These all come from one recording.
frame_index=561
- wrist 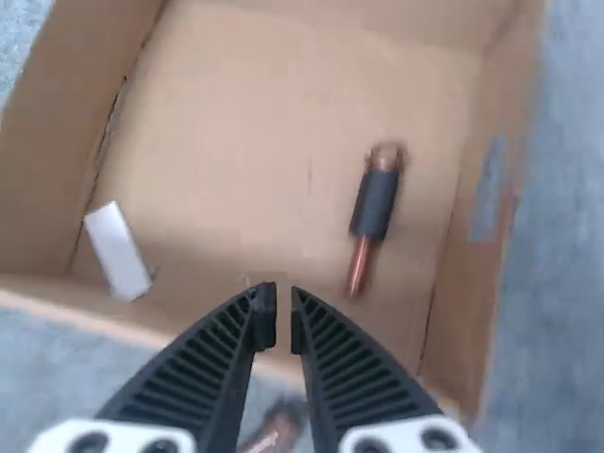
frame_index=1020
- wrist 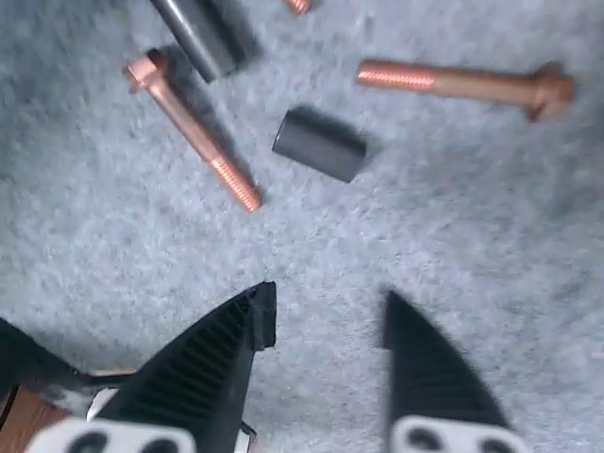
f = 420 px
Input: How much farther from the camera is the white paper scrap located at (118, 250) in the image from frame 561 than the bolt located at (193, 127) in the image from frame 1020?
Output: 0.050 meters
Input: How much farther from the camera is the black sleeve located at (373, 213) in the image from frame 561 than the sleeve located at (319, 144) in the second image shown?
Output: 0.038 meters
